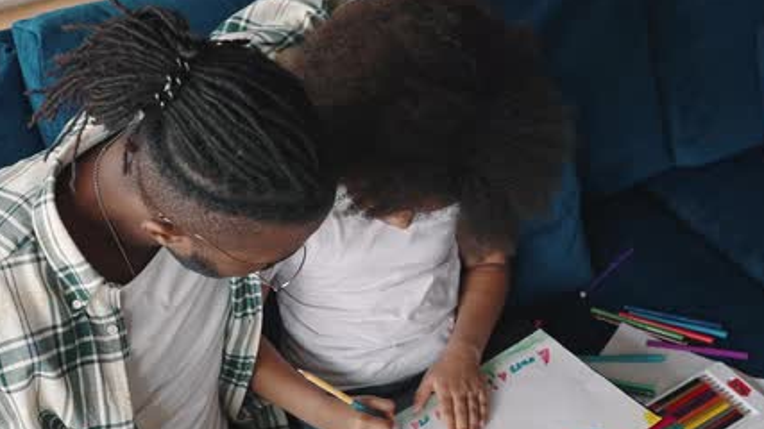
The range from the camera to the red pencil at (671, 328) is 2.0 m.
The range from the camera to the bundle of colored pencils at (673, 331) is 2.0 m.
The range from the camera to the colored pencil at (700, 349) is 2.0 m.
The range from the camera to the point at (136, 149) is 1.5 m.
